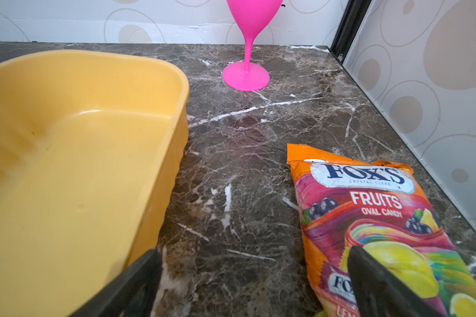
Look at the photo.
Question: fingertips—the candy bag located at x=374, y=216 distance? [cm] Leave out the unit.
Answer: 10.6

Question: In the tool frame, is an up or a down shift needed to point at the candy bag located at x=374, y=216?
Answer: down

